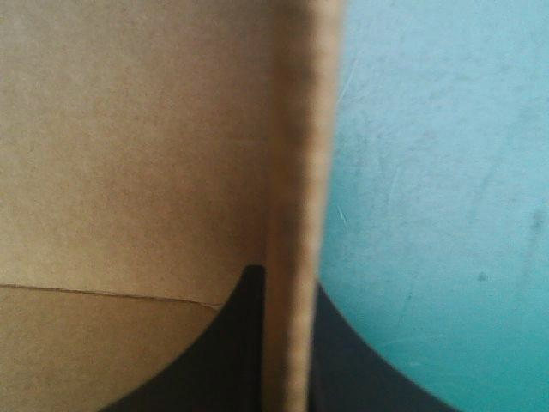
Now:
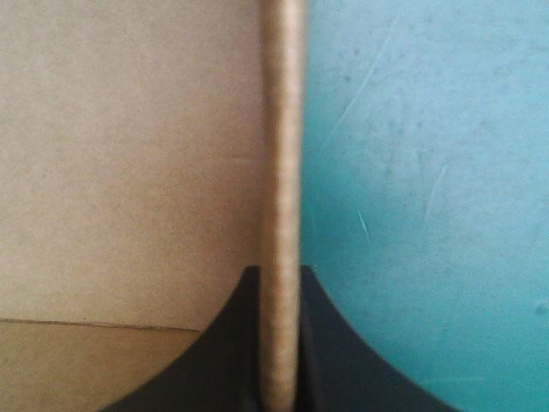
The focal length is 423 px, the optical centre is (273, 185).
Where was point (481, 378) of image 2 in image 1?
[441, 334]
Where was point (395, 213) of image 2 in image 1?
[365, 205]
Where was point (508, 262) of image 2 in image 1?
[453, 239]
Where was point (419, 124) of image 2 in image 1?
[378, 136]
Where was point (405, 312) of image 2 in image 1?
[377, 283]
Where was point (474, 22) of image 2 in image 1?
[414, 61]
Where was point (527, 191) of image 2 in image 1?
[462, 184]
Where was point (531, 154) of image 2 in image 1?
[463, 156]
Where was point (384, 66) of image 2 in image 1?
[350, 94]
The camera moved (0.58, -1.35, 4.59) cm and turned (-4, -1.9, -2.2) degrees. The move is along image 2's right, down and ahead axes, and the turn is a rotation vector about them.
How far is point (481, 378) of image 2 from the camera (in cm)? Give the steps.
Match in image 1: (441, 334)
Lens distortion: small
Corrected for the turn = (441, 334) rotated by (4, 1.9, 2.2) degrees = (448, 310)
Disparity in y = 310 - 378 = -68 px
Pixels from centre = 310 - 185 = 125 px
Depth = (focal length * move down - pixels from centre * move ahead) / disparity = (423 * (-1.35) - 125 * 4.59) / (-68) = (-571.05 - 573.75) / (-68) = -1144.8 / (-68) = 16.8 cm
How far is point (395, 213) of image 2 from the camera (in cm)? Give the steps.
Match in image 1: (365, 205)
Lens distortion: small
Corrected for the turn = (365, 205) rotated by (4, 1.9, 2.2) degrees = (379, 179)
Disparity in y = 179 - 213 = -34 px
Pixels from centre = 179 - 185 = -6 px
Depth = (focal length * move down - pixels from centre * move ahead) / disparity = (423 * (-1.35) - (-6) * 4.59) / (-34) = (-571.05 - (-27.54)) / (-34) = -543.51 / (-34) = 16.0 cm
